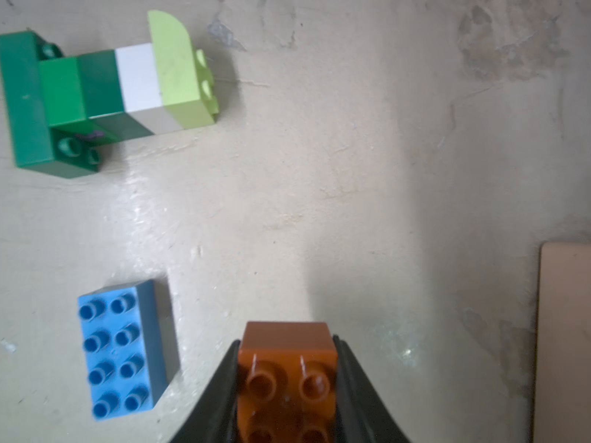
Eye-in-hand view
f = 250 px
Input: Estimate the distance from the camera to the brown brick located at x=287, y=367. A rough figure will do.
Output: ~8 centimetres
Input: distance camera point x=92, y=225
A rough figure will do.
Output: ~15 centimetres
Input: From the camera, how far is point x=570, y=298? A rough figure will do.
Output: ~15 centimetres
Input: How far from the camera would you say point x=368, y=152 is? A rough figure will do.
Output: ~17 centimetres
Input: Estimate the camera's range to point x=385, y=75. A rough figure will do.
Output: ~17 centimetres
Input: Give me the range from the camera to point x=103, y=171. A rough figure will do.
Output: ~15 centimetres
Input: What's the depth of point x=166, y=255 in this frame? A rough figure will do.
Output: ~15 centimetres
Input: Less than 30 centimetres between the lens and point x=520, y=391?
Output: Yes
